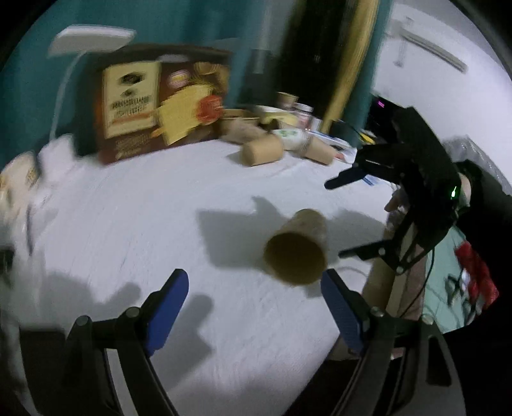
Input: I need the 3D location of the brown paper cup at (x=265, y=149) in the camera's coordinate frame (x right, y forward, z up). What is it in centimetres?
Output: [2.5, 40.4, 14.6]
